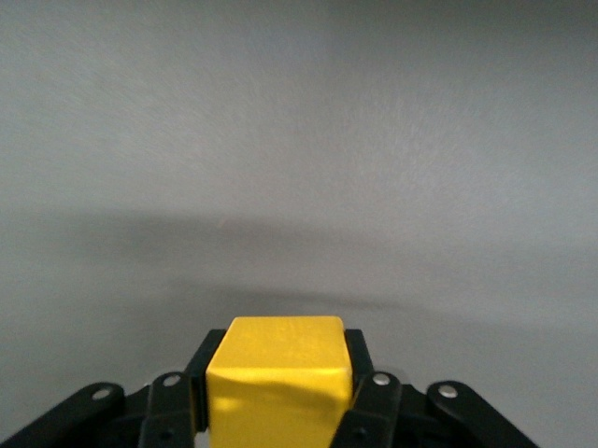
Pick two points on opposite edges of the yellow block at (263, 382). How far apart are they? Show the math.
Real size ≈ 4.6 cm
Endpoints: (206, 382), (350, 382)
Size in pixels = 350 − 206 = 144 px
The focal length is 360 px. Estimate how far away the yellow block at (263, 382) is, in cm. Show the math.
Depth = focal length × real size / size in pixels = 360 × 4.6 / 144 = 11.5 cm
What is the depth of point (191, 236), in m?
0.231
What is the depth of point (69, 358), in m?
0.245
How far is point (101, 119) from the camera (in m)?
0.221
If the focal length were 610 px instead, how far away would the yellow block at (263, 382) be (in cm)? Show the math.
Depth = focal length × real size / size in pixels = 610 × 4.6 / 144 = 19.5 cm
